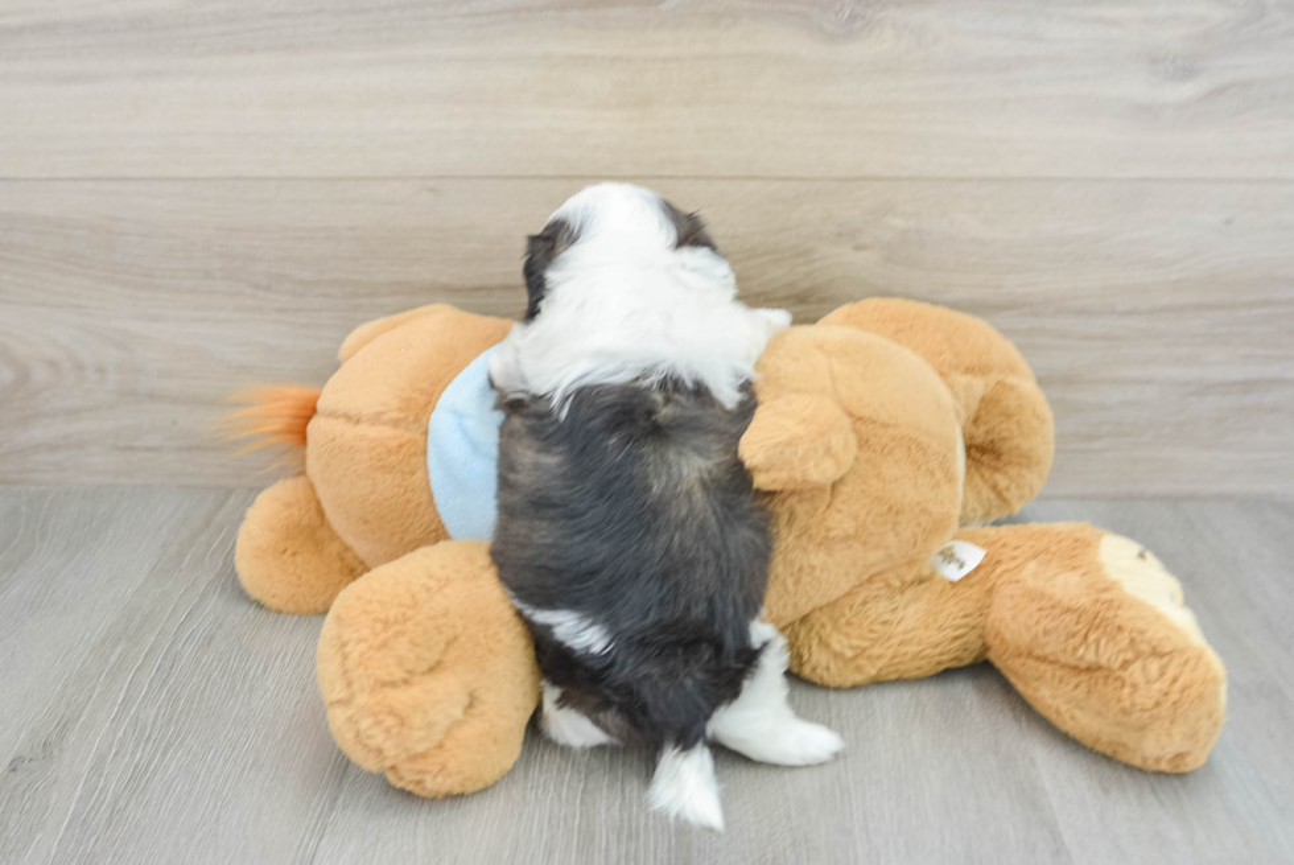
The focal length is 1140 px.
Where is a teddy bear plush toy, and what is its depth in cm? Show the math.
Position in the image: (829, 490)
Endpoints: (243, 530), (1178, 585)
Size in pixels = √((1178 − 243)² + (585 − 530)²) = 937 px
Real size ≈ 45.5 cm
Depth = focal length × real size / size in pixels = 1140 × 45.5 / 937 = 55.4 cm
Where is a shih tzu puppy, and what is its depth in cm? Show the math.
Position in the image: (643, 495)
Endpoints: (596, 189), (685, 818)
Size in pixels = √((685 − 596)² + (818 − 189)²) = 635 px
Real size ≈ 28.2 cm
Depth = focal length × real size / size in pixels = 1140 × 28.2 / 635 = 50.6 cm
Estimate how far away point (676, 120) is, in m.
0.63
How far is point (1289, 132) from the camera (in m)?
0.62
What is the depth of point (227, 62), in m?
0.63
